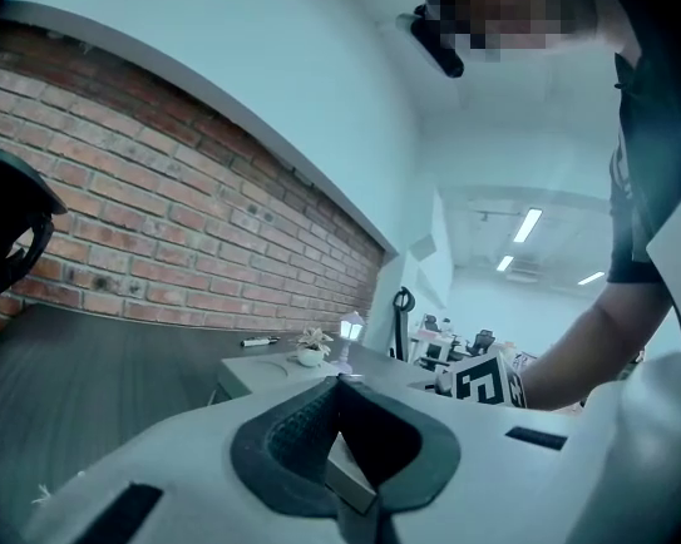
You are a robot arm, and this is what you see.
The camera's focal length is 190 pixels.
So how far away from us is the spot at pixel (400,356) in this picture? 110.4 cm
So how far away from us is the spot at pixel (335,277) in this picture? 108.0 cm
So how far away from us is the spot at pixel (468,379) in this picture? 16.9 cm
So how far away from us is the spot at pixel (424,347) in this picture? 275.8 cm
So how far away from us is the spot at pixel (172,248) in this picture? 43.6 cm
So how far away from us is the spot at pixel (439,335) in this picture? 232.2 cm
